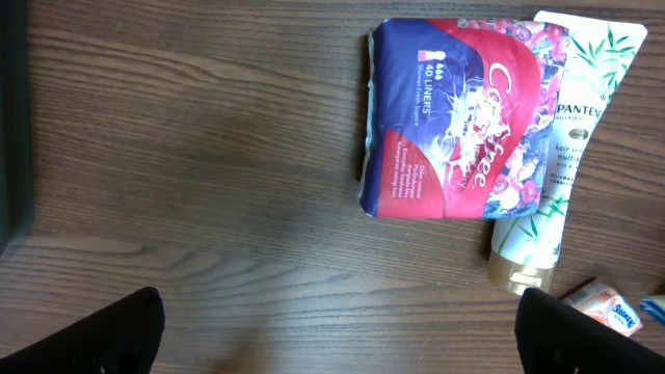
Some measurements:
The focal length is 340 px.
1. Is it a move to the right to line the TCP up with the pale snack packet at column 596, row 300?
yep
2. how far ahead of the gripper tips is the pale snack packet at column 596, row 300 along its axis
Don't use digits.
sixteen centimetres
